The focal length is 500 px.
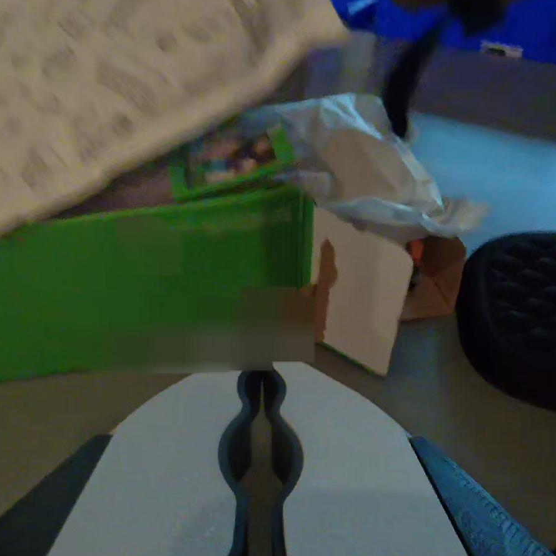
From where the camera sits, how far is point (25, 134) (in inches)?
8.52

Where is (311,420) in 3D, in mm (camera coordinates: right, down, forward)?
(6, 29, 96)

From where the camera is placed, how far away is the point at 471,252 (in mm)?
315

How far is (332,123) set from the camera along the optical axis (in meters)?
0.34

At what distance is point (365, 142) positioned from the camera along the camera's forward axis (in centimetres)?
32.4

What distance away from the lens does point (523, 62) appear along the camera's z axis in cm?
55.8

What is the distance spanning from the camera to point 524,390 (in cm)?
24.0

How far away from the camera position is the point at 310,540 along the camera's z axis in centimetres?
6.8

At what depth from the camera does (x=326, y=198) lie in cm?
30.9

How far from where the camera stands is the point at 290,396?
0.10 m
